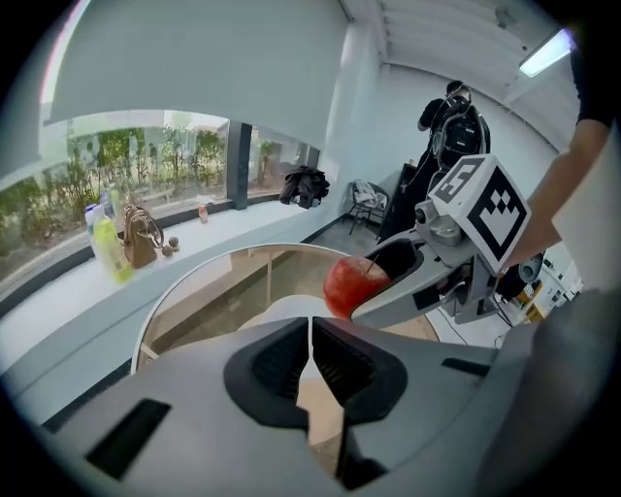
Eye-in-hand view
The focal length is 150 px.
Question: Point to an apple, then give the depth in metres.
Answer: column 346, row 284, 0.15m

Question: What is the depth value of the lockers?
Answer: Lockers not visible

